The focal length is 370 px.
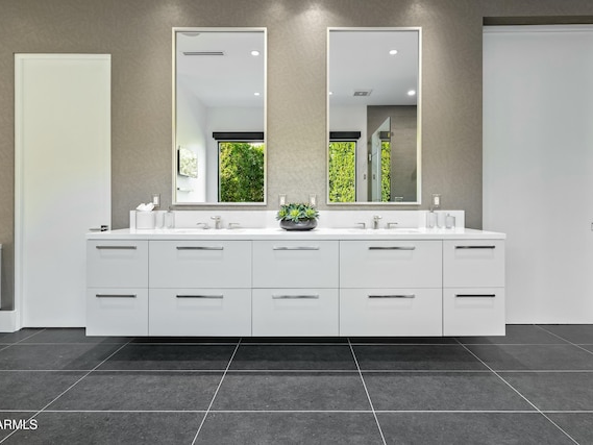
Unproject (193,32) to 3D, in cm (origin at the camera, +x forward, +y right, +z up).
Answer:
(295, -82, 151)

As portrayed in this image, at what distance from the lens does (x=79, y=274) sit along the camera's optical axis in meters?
3.05

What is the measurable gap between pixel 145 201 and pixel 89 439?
180 cm

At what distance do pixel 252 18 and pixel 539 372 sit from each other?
3193 millimetres

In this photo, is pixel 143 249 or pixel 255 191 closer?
pixel 143 249

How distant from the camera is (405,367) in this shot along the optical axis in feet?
7.66

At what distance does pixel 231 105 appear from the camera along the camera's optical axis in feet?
9.67

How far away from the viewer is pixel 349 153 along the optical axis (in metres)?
2.93

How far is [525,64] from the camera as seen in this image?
10.3 feet

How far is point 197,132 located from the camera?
9.75ft

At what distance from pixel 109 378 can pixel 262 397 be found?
93cm

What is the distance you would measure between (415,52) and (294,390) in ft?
8.63

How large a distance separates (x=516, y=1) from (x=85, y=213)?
386 centimetres

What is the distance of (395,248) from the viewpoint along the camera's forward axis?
7.61 ft

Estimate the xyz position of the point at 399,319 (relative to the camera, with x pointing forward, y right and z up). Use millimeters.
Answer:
(2310, 642, -603)

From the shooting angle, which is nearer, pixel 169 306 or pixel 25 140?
pixel 169 306

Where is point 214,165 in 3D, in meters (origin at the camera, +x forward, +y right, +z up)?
(2.96, -0.66, 0.46)

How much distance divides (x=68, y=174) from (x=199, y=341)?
1730mm

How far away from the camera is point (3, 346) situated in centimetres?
266

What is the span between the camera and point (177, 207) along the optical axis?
9.77ft

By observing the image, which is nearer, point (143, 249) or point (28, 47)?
point (143, 249)
